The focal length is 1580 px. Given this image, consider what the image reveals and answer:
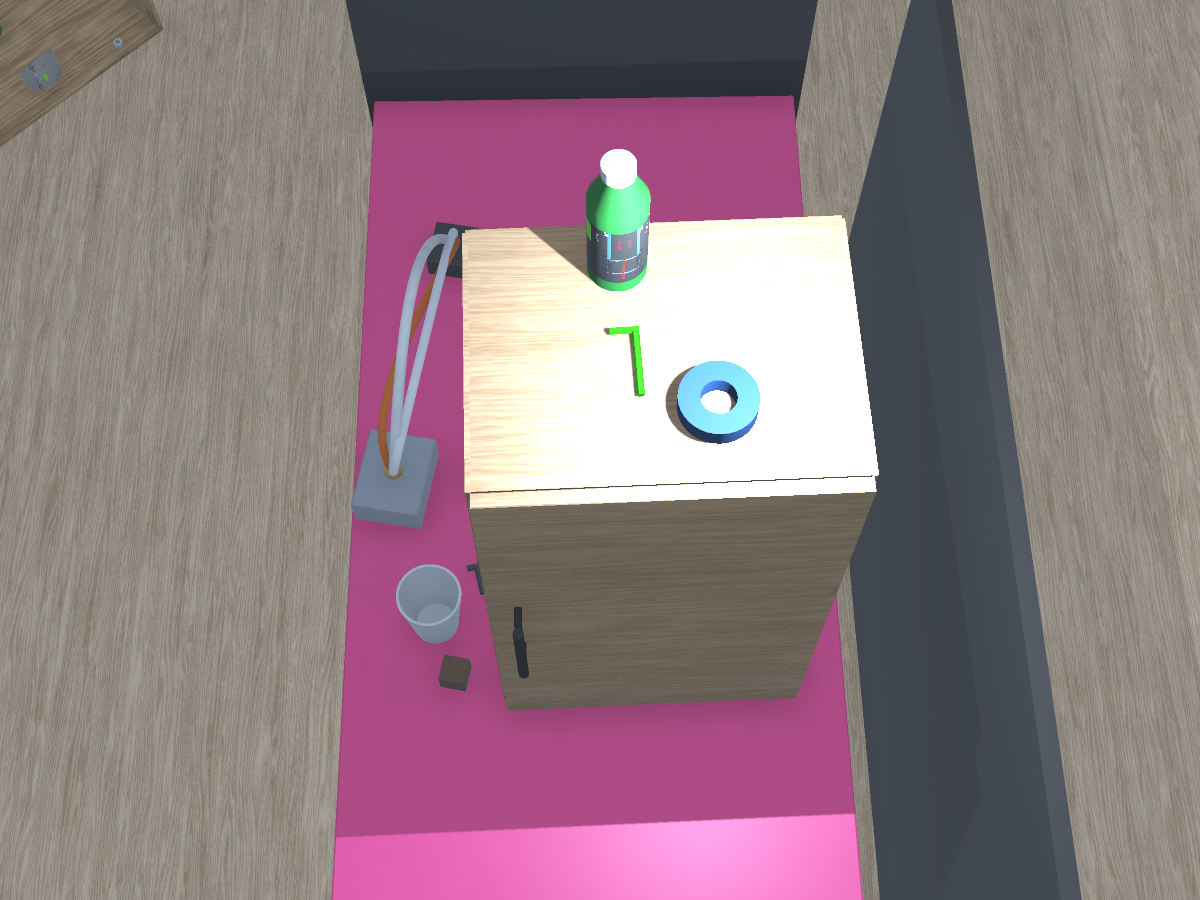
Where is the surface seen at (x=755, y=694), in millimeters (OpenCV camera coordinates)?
(183, 288, 1859)

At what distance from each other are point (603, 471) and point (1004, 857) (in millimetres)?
705

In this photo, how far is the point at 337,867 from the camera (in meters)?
1.798

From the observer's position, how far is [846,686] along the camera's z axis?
8.526ft

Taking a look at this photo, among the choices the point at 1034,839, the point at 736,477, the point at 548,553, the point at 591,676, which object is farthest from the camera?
the point at 591,676

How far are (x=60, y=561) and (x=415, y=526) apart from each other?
3.296 ft

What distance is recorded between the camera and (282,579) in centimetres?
267.9

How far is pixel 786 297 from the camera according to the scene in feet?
4.630

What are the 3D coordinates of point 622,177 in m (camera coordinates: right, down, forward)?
(0.018, -0.221, 1.280)

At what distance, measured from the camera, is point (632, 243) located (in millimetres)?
1348

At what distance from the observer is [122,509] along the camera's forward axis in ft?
8.971

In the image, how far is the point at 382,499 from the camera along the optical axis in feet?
6.370

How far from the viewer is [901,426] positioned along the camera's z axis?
7.297 feet

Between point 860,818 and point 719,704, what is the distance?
73.9 centimetres

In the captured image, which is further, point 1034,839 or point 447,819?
point 447,819

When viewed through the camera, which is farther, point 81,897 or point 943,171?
point 81,897

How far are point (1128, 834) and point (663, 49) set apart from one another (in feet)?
4.644

